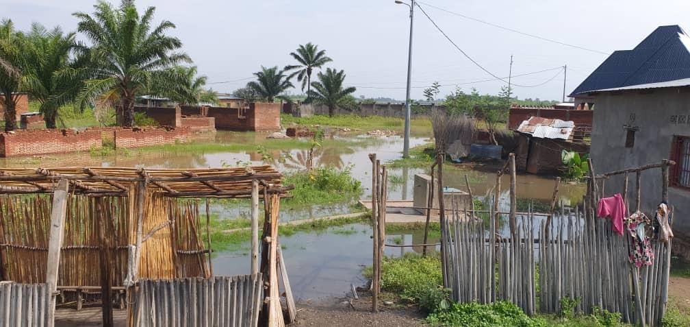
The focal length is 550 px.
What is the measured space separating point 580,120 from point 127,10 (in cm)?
2072

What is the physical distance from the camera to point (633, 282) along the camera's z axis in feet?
20.7

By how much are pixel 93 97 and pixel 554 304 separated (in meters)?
21.0

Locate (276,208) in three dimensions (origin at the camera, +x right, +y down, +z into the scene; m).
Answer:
(-0.70, 0.46, 5.64)

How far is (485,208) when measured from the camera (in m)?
12.7

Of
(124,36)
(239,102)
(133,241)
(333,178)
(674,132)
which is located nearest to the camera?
(133,241)

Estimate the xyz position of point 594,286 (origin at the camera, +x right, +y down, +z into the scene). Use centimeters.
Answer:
(290, 143, 645)

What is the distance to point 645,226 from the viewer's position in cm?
646

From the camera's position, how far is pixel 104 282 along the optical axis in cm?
583

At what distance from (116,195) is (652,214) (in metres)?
9.62

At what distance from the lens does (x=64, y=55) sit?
23.4 meters

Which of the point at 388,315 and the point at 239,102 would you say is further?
the point at 239,102

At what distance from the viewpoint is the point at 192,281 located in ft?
15.9

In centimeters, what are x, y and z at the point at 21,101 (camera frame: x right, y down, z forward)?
(-1910, -368, 3275)

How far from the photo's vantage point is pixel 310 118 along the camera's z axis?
47.7 m

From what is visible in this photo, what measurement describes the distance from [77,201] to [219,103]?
37.9 meters

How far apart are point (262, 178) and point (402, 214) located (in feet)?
23.9

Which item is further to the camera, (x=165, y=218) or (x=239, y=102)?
(x=239, y=102)

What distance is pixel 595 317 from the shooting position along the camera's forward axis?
6250mm

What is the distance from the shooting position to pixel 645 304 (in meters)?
6.39

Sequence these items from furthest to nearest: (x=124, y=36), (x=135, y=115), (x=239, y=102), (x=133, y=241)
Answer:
(x=239, y=102)
(x=135, y=115)
(x=124, y=36)
(x=133, y=241)

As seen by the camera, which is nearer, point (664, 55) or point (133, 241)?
point (133, 241)

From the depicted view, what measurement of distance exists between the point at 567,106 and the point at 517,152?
36.2ft
